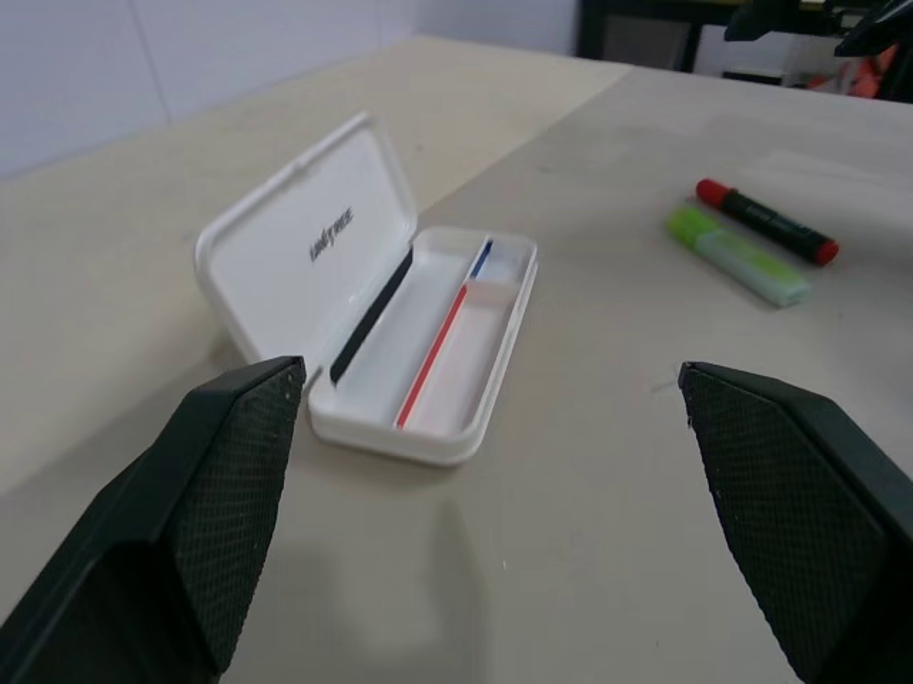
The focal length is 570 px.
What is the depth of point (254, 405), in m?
0.08
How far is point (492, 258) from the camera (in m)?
0.36
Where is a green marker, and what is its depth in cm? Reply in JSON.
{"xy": [752, 267], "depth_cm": 34.5}
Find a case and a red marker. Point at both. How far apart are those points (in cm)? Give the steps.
Case: pixel (315, 270), depth ≈ 26.1 cm
Red marker: pixel (803, 241), depth ≈ 36.7 cm
Difference in the image plane ≈ 29.6 cm
Depth difference = 36.7 − 26.1 = 10.6 cm
Distance = √(difference in the image plane² + depth difference²) = √(29.6² + 10.6²) = 31.4 cm
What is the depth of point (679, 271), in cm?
36.1
